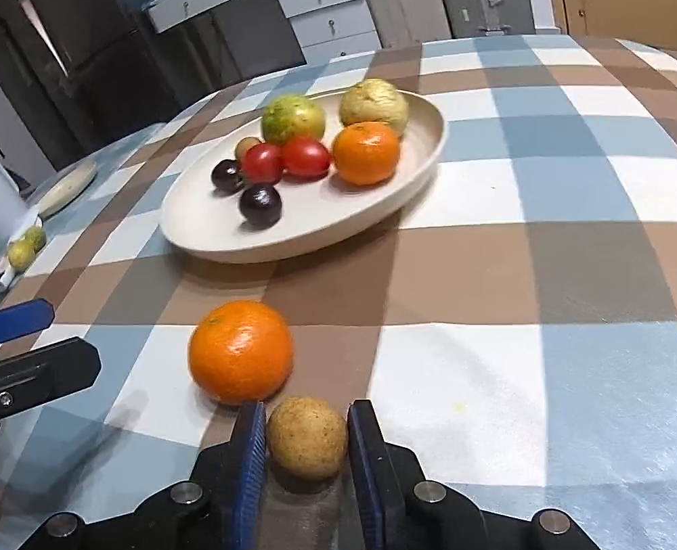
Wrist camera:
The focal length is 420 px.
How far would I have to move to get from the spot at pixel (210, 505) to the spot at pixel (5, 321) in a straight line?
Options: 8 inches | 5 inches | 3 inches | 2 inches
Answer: 8 inches
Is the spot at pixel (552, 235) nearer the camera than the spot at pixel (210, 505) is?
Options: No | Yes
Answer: No
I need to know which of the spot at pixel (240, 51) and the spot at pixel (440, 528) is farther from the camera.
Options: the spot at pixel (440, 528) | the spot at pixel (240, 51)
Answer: the spot at pixel (240, 51)
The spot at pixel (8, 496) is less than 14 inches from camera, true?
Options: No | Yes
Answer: Yes
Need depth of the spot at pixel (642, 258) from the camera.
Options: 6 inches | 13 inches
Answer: 6 inches
